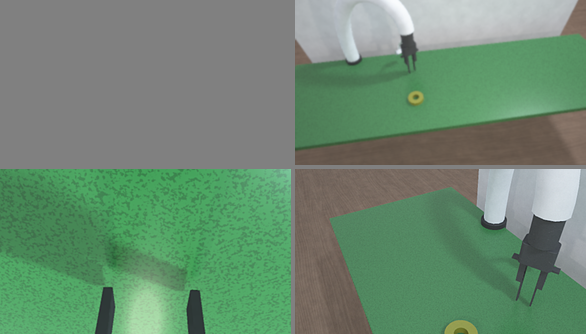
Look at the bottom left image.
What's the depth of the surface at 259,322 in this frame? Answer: 5.3 in
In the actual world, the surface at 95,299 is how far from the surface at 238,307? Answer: 2.6 in
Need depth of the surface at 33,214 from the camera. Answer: 3.7 in
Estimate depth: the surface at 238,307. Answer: 4.9 in
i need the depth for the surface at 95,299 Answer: 5.1 in
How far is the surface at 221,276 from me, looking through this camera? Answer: 4.4 in
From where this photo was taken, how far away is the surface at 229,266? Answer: 4.2 in
